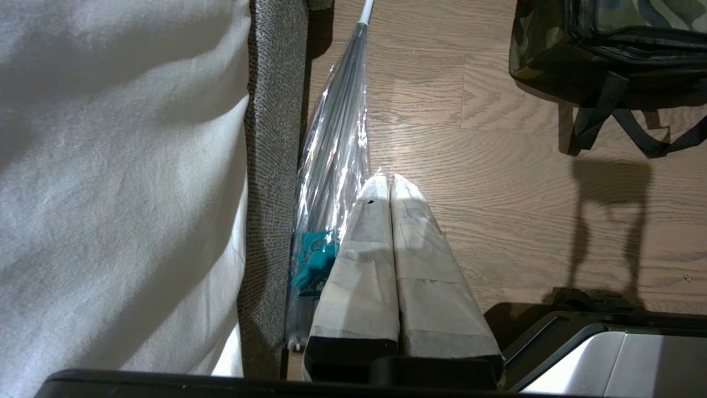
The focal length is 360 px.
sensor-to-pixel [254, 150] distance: 30.7cm
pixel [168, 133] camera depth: 18.3cm
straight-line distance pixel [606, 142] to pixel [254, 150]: 59.8cm
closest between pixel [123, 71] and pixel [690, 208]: Pixel [123, 71]
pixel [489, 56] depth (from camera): 61.8cm
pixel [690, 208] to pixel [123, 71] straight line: 80.0cm
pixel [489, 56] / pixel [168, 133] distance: 58.9cm
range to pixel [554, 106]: 61.0cm
